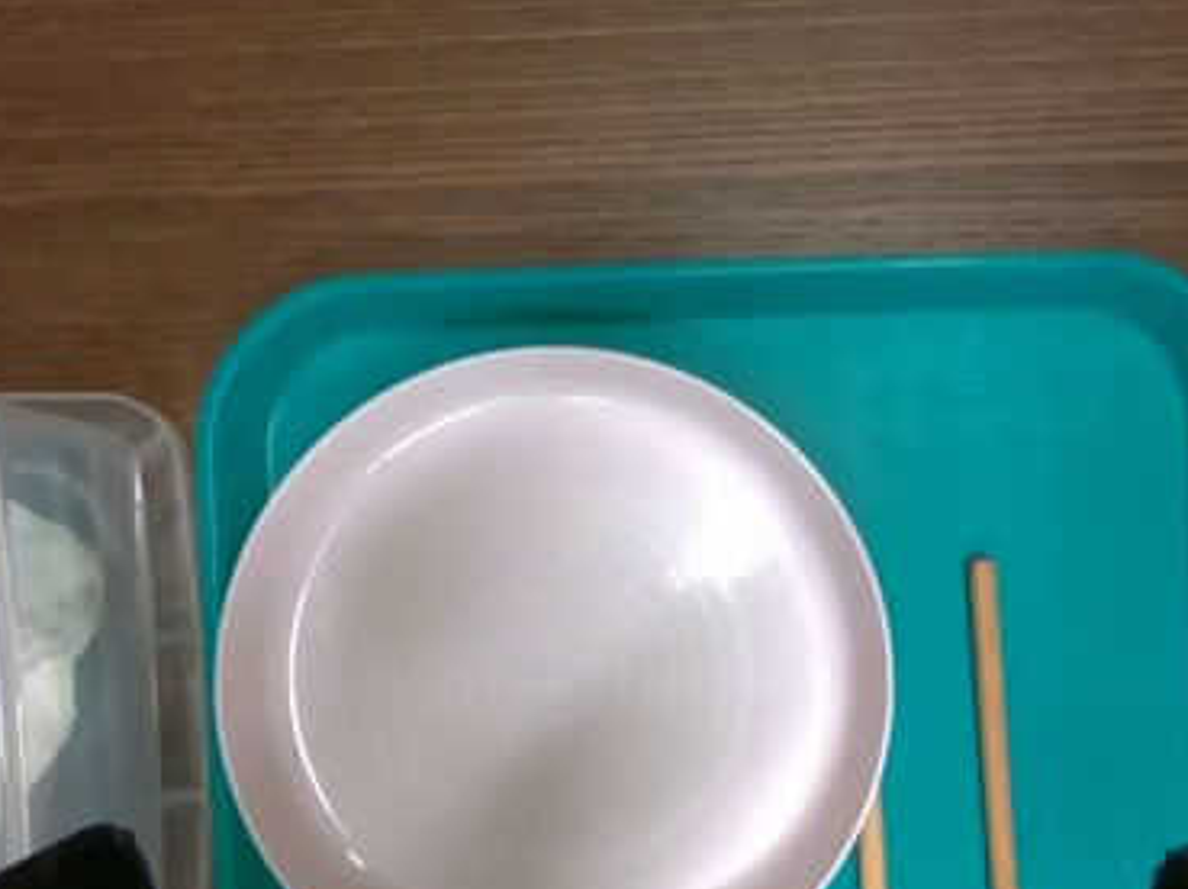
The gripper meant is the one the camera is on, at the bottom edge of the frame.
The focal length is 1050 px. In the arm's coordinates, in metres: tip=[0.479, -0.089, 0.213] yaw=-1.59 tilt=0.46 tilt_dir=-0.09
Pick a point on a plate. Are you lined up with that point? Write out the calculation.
Plate: pixel (555, 668)
Going straight down, the gripper lands at: (622, 629)
Offset right in the image ≈ -0.020 m
Offset up in the image ≈ -0.011 m
Image right, in the arm's axes = (cos(yaw), sin(yaw)) = (cos(-1.59), sin(-1.59)) = (-0.019, -1.000)
Image up, in the arm's axes = (-sin(yaw), cos(yaw)) = (1.000, -0.019)
Move = offset right × image right + offset up × image up = -0.020 × (-0.019, -1.000) + (-0.011) × (1.000, -0.019) = (-0.011, 0.020) m
Goal = tip + move = (0.479, -0.089) + (-0.011, 0.020) = (0.468, -0.069) m
Distance to move = √((-0.011)² + 0.020²) = 0.023 m
Lined up (within 0.02 m)? 0.023 ≥ 0.02, so no
